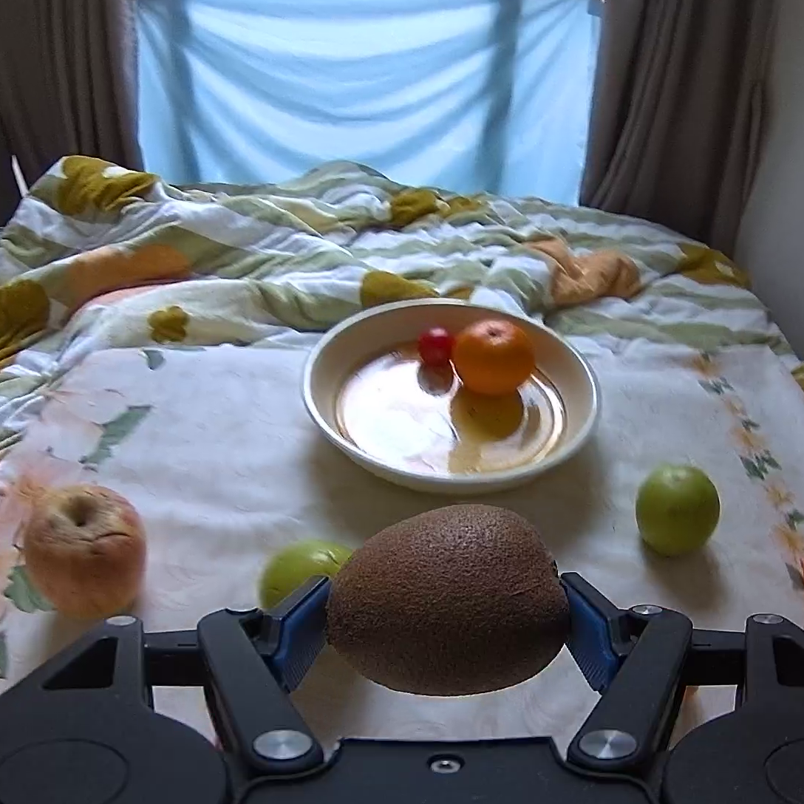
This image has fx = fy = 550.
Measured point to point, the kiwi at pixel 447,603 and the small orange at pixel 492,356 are 0.267 m apart.
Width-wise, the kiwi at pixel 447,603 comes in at 0.056 m.
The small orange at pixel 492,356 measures 0.055 m across.
